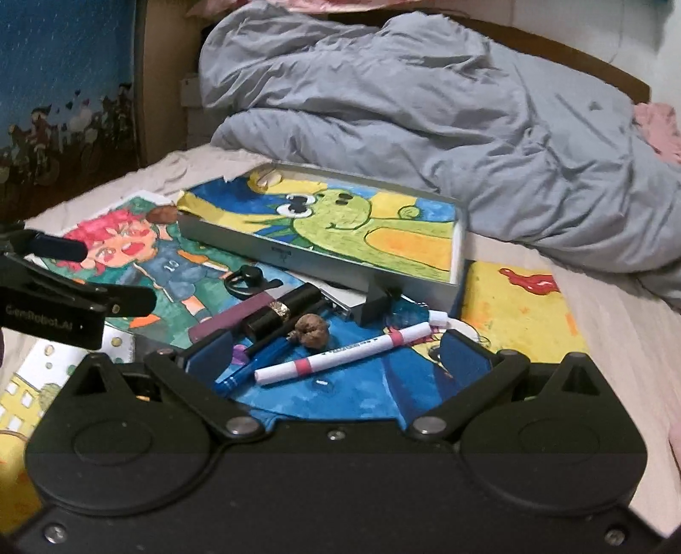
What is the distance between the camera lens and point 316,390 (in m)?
0.222

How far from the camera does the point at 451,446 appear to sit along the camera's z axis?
2.07 inches

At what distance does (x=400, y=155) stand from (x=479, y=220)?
0.586 ft

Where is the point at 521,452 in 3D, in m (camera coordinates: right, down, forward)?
(0.033, 0.034, 0.044)

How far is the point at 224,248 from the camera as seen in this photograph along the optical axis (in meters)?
0.358

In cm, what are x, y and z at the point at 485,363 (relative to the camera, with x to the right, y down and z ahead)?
(4.6, 3.1, 9.1)

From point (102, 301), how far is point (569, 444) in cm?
22.8

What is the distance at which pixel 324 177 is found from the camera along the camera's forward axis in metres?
0.544

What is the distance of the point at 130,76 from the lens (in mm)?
848

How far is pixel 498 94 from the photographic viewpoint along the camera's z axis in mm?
518

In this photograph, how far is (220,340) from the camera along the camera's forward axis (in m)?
0.113

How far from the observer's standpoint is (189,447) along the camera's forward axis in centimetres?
4.7

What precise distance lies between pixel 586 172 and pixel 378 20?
96.7 centimetres

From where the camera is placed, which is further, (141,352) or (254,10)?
(254,10)

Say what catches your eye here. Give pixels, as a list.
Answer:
- pink cloth [658, 123]

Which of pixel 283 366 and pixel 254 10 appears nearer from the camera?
pixel 283 366

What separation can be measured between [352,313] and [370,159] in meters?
0.342

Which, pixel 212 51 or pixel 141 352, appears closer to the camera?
pixel 141 352
